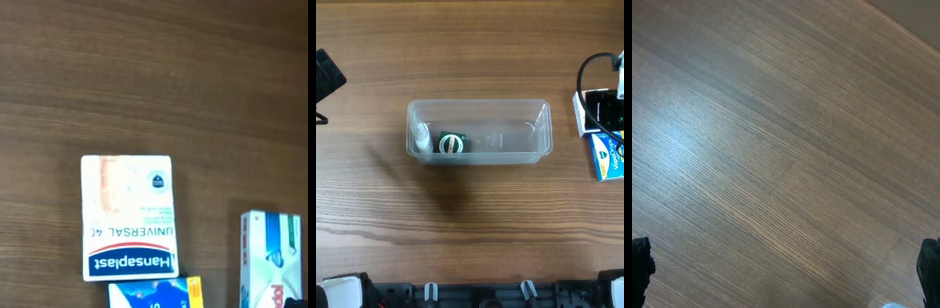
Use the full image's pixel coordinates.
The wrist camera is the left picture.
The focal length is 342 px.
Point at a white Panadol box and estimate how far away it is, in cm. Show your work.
Position in the image: (268, 275)
Edges: (240, 279), (302, 280)
Size in pixels = √((302 - 240)² + (280 - 279)²) = 62 px
Actual size ≈ 5.6 cm
Distance = focal length × actual size / size in pixels = 342 × 5.6 / 62 = 30.9 cm
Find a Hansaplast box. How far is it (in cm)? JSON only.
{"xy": [128, 219], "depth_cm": 29.1}
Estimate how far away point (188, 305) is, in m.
0.291
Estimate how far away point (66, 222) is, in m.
0.320
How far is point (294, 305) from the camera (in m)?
0.090
